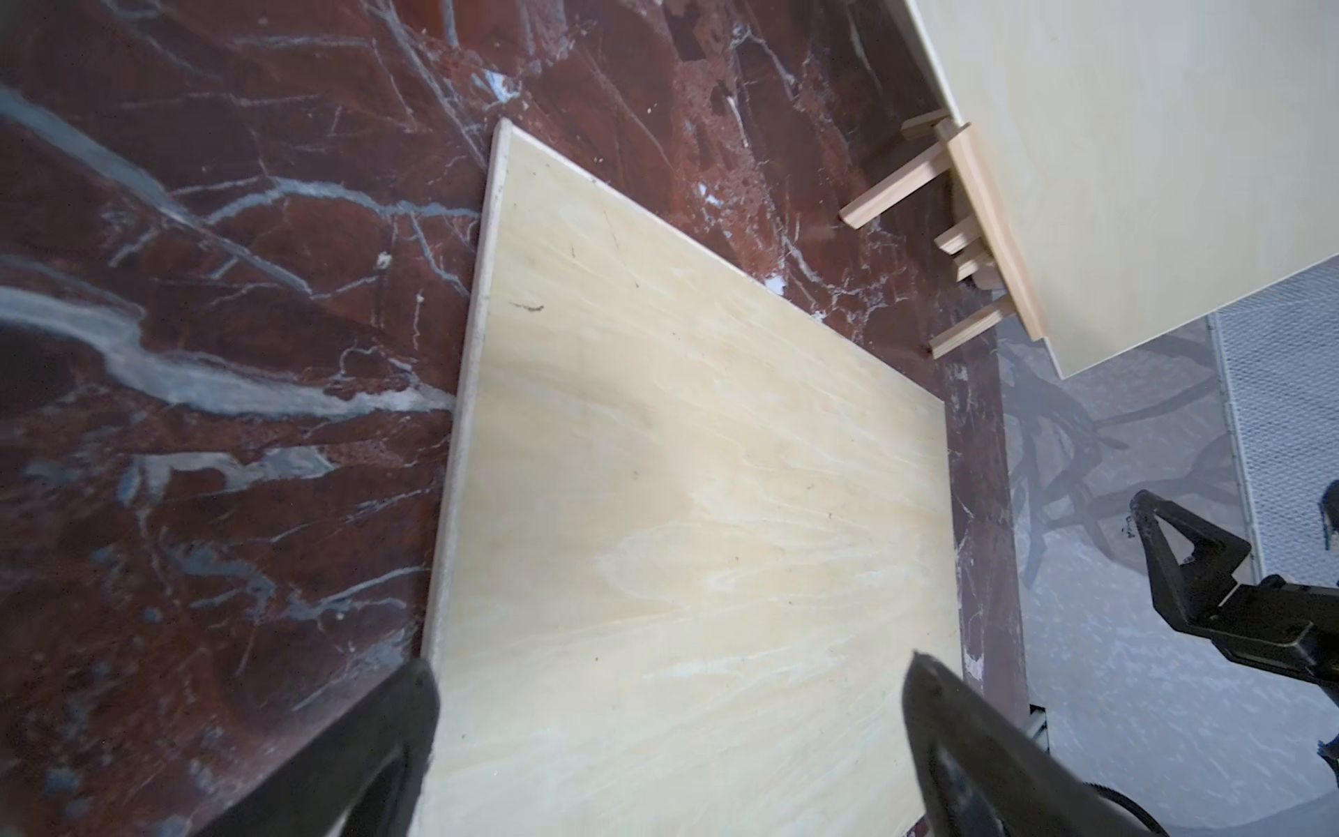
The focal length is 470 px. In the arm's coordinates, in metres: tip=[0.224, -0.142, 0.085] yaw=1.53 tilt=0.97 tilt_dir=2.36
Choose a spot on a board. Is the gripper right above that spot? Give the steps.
Board: pixel (694, 579)
Spot straight below the gripper: (508, 625)
Gap right in the picture ~ 0.082 m
Gap up in the picture ~ 0.005 m
Picture right, in the arm's axes = (cos(yaw), sin(yaw)) = (cos(1.53), sin(1.53)) = (0.041, 0.999)
Picture up, in the arm's axes = (-sin(yaw), cos(yaw)) = (-0.999, 0.041)
Move = gap right * picture right + gap up * picture up = 0.082 * (0.041, 0.999) + 0.005 * (-0.999, 0.041) = (-0.002, 0.082) m
Target = tip + move = (0.224, -0.142) + (-0.002, 0.082) = (0.222, -0.060) m
Distance to move = sqrt((-0.002)**2 + 0.082**2) = 0.082 m
Lined up (within 0.02 m)? 0.082 >= 0.02, so no
